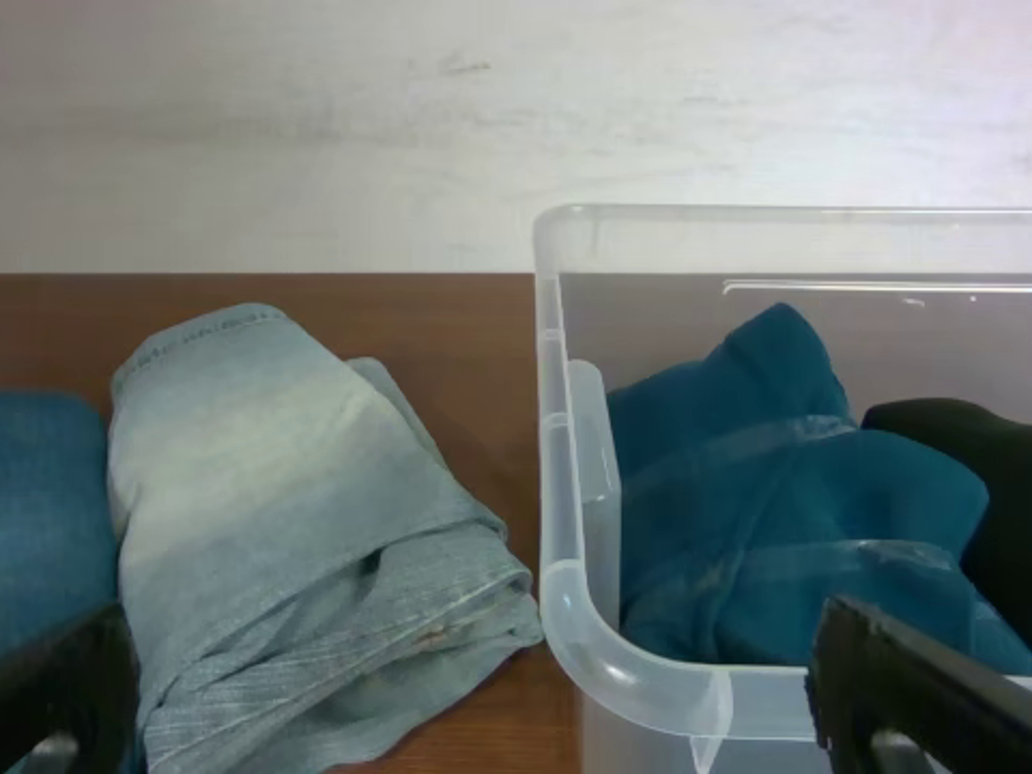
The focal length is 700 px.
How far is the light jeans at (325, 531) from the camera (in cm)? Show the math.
Actual span ≈ 14.9 cm
Edges: (121, 561), (485, 509)
Span in the image = sqrt((485 - 121)^2 + (561 - 509)^2) = 368 px
Distance = focal length * actual span / span in the image = 700 * 14.9 / 368 = 28.3 cm
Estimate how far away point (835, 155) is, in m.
0.561
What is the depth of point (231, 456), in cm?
32.6
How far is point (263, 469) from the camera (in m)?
0.318
